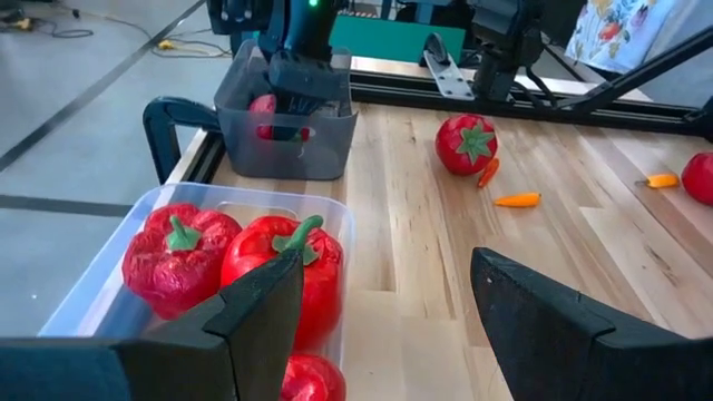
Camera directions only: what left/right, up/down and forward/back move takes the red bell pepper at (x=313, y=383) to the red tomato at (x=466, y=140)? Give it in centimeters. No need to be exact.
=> right by 14 cm, up by 15 cm and forward by 23 cm
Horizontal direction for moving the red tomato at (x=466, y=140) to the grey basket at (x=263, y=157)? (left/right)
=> left
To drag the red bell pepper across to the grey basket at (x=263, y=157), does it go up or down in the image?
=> up
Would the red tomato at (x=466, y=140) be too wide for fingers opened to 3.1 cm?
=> yes
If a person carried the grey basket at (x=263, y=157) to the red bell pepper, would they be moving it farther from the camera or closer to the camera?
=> closer
